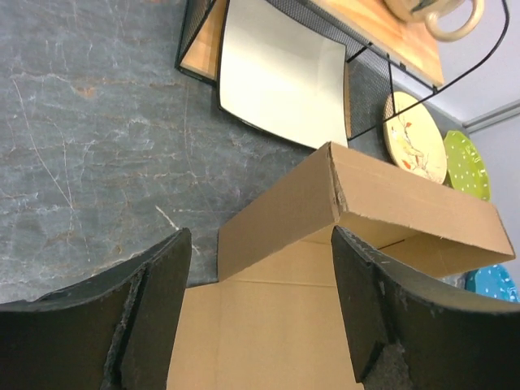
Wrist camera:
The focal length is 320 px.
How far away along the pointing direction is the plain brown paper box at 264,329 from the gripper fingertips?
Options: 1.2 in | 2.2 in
1.2 in
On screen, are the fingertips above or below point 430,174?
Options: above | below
below
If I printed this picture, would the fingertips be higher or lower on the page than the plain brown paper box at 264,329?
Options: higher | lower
higher
